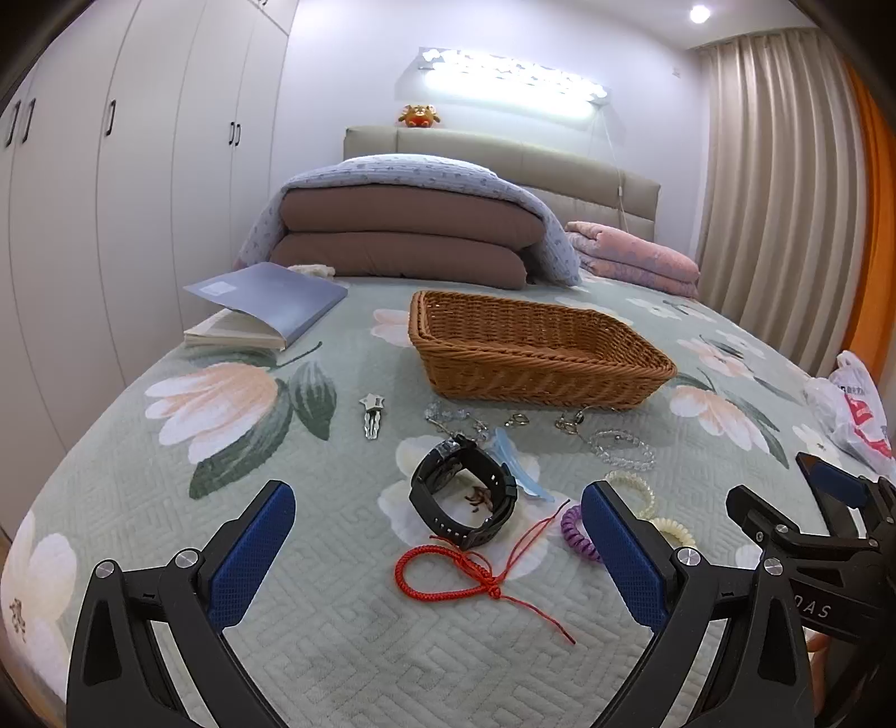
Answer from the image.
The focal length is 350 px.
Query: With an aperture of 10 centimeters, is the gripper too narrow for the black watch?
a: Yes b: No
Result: b
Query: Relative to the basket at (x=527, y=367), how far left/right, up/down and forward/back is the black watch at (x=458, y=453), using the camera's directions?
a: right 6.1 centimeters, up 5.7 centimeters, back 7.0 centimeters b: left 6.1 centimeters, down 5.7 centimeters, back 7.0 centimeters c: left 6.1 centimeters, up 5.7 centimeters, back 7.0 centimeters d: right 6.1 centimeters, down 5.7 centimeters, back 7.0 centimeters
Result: b
